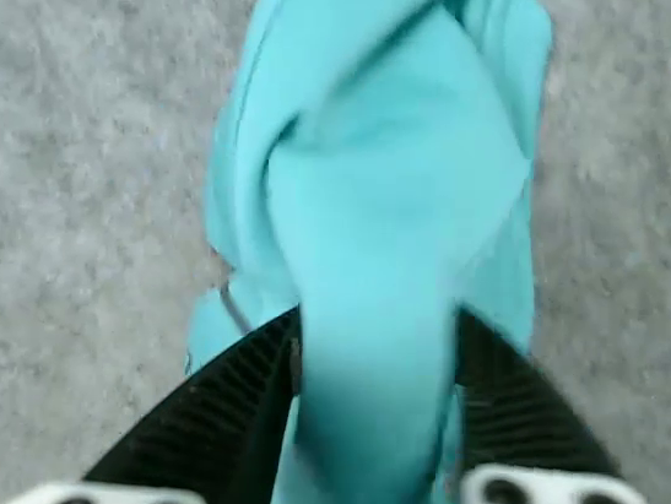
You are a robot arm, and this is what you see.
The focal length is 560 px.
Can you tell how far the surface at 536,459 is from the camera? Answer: 3.3 in
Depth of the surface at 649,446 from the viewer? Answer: 7.9 in
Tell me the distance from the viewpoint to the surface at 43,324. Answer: 7.6 in
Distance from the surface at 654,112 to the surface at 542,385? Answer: 4.6 in
